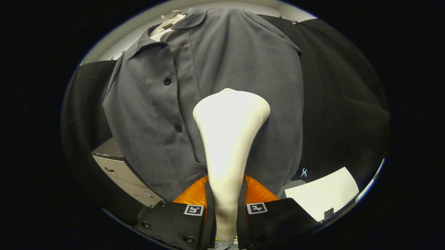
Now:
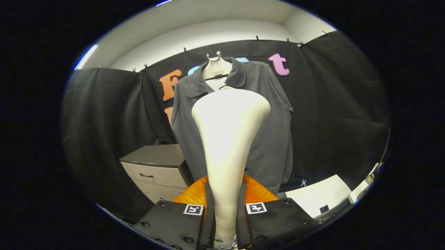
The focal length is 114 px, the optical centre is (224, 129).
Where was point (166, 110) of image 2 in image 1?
hidden
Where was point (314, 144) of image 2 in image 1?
[318, 128]
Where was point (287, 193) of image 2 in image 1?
[287, 192]
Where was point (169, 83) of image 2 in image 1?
hidden
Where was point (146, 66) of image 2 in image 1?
[125, 52]
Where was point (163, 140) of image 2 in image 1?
hidden
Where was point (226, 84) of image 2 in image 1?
[172, 29]
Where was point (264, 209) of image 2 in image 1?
on the gripper
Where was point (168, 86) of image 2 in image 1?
hidden
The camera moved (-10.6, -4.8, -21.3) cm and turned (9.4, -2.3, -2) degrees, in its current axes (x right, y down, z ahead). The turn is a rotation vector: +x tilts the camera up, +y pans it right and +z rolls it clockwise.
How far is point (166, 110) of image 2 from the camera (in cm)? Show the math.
Match in image 1: hidden, so can't triangulate
Depth by eye ~ 115.4 cm
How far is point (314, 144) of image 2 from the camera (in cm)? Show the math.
Match in image 1: (318, 128)
Lens distortion: too large to triangulate
Depth by eye ~ 91.2 cm
